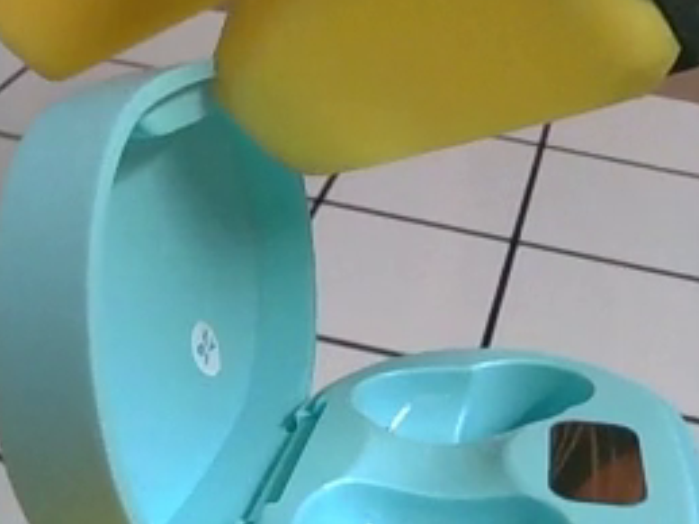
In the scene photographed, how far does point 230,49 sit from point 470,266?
412mm

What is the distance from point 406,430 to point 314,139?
0.030 m

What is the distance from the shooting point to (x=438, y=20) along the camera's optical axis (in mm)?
92

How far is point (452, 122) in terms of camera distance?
10.0 centimetres

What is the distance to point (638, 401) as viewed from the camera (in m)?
0.101

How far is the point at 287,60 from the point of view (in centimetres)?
9.6

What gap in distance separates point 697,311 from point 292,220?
401 millimetres

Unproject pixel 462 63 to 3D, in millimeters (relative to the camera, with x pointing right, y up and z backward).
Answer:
(10, 18, -95)

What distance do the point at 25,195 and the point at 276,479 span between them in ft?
0.108

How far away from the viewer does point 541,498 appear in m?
0.086

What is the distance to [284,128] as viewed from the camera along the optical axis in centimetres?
10.2

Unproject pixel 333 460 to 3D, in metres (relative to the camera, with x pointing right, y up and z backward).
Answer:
(-0.001, -0.017, -0.094)

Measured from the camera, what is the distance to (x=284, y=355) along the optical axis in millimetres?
116

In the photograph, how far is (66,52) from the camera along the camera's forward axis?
0.163 meters

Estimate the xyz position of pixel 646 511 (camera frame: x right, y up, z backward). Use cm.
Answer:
(2.4, -2.0, -8.4)

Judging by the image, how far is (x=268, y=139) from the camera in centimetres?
10.3
